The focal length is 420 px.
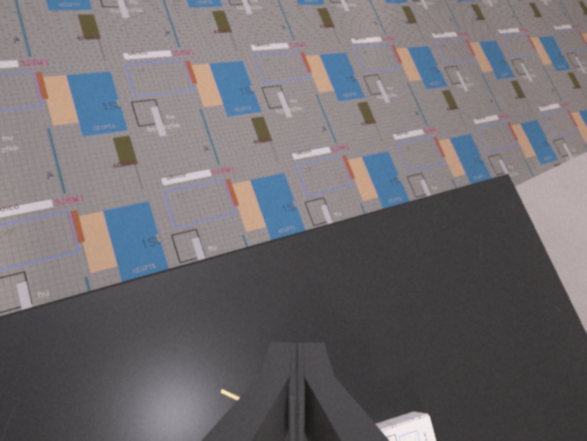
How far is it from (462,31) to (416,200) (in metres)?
1.658

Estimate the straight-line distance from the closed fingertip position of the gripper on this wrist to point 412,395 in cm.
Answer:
15.2

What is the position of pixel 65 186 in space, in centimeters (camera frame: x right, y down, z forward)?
(-53.8, -8.1, 99.2)

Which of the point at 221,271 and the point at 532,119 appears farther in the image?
the point at 532,119

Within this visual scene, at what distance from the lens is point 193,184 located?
1.102m

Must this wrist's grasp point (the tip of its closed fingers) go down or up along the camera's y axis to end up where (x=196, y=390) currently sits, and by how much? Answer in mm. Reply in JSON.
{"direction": "down", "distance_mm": 38}

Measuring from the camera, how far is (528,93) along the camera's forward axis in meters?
1.718

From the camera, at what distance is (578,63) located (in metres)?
1.914

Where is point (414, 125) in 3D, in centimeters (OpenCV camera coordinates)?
(41.4, -32.6, 144.0)

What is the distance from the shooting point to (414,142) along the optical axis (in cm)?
141.5

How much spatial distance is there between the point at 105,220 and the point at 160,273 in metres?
0.830

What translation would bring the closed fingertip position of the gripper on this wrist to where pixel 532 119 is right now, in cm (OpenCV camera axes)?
(94.9, -45.8, 150.3)

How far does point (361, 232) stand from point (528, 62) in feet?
6.168

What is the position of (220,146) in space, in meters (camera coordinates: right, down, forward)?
(-0.202, -0.205, 1.163)

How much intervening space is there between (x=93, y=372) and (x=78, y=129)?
3.196ft

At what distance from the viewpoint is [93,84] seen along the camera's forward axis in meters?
1.095

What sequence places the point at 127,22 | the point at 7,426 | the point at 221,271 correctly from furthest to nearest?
the point at 127,22 → the point at 221,271 → the point at 7,426

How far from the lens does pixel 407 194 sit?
52.54 inches

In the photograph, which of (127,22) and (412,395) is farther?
(127,22)

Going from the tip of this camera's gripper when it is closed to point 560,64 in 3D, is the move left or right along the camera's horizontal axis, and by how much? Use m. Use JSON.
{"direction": "right", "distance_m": 1.185}

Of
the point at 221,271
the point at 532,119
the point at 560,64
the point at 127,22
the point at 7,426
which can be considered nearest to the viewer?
the point at 7,426

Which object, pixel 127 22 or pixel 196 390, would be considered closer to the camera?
pixel 196 390

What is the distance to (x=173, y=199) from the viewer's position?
1070mm

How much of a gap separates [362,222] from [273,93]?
104.9 cm

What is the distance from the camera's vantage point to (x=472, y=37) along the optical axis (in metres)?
1.710

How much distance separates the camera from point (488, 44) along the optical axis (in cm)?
173.0

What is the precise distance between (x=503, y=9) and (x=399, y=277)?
78.86 inches
